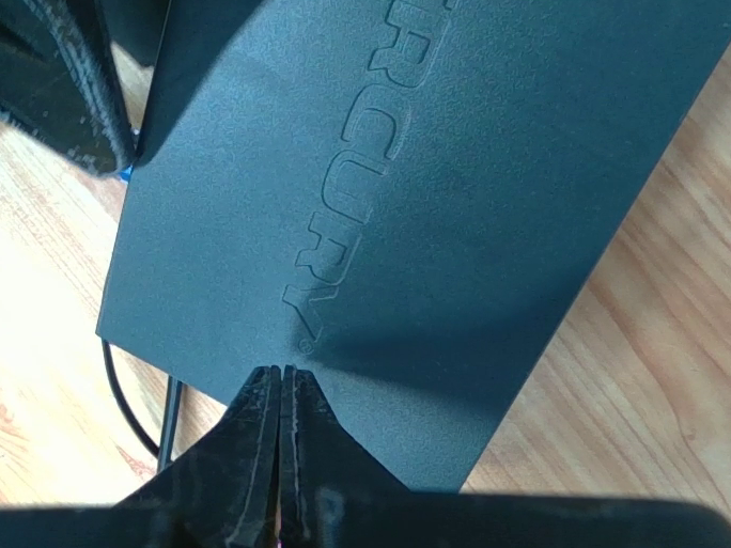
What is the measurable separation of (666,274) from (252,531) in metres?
0.121

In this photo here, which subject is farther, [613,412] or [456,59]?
[613,412]

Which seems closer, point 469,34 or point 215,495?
point 215,495

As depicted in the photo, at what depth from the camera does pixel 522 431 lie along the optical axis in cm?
17.8

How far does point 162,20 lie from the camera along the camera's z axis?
15.7 cm

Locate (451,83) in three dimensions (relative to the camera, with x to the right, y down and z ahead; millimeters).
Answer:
(16, -36, 134)

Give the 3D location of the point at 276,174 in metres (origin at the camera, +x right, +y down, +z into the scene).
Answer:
(-0.020, -0.021, 0.148)

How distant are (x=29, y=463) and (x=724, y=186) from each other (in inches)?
9.24

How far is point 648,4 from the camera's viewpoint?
4.79 inches

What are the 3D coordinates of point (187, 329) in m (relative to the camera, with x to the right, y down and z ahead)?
(-0.044, 0.014, 0.165)

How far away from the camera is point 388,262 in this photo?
0.146 meters

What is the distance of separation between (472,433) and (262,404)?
0.182 ft

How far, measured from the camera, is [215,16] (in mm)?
142

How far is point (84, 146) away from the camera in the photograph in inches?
5.75

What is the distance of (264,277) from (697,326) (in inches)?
3.76

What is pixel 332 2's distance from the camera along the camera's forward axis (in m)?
0.135

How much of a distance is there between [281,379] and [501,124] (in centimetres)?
6.4

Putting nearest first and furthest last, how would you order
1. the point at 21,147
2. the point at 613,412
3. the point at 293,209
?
the point at 293,209 < the point at 613,412 < the point at 21,147

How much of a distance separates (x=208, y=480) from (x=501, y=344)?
79 mm

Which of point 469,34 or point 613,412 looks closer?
point 469,34

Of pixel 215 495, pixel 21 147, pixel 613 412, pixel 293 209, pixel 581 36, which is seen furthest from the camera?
pixel 21 147

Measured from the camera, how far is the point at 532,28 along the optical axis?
127 millimetres

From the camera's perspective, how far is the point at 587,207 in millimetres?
133
